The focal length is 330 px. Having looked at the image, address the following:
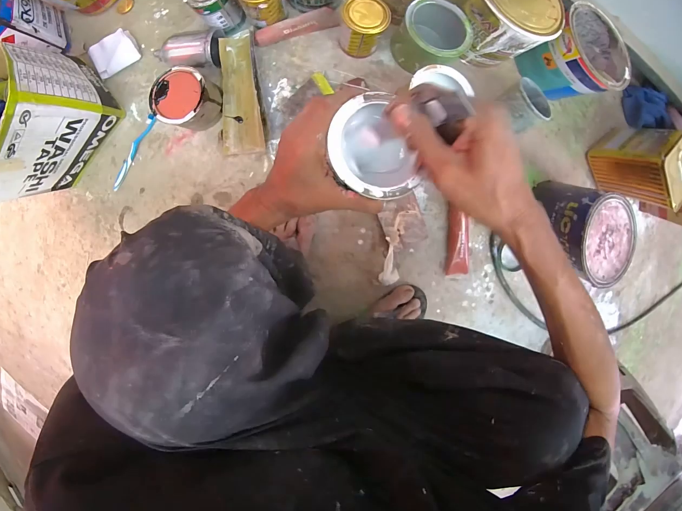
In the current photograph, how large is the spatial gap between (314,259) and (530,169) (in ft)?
1.596

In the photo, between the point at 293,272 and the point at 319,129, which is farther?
the point at 293,272

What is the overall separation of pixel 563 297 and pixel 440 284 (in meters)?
0.415

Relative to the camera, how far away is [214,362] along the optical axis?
0.403 ft

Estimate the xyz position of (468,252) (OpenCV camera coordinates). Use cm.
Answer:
(25.8, -0.9, 64.1)

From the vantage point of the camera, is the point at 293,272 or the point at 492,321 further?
the point at 492,321

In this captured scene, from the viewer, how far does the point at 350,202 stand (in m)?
0.349

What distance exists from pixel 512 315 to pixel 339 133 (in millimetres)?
601

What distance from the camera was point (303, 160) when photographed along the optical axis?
317 mm

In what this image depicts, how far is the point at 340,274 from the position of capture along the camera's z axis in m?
0.633

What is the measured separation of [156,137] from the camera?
1.796 feet

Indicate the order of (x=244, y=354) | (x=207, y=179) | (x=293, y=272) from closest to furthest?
(x=244, y=354), (x=293, y=272), (x=207, y=179)

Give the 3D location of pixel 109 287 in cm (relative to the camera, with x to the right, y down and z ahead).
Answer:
(-10.5, 1.3, 12.5)

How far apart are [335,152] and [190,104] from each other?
0.302 meters

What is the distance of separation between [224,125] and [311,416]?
504mm

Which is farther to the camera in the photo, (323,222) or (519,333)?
(519,333)

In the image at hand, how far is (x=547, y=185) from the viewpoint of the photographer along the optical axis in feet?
2.031

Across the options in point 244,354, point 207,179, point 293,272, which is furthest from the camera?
point 207,179

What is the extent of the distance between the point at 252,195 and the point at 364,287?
0.338m

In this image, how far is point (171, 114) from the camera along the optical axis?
435mm

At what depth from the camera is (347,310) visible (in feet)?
2.139

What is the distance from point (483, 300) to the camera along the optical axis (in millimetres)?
669

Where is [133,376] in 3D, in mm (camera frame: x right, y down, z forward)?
(-84, 49, 110)
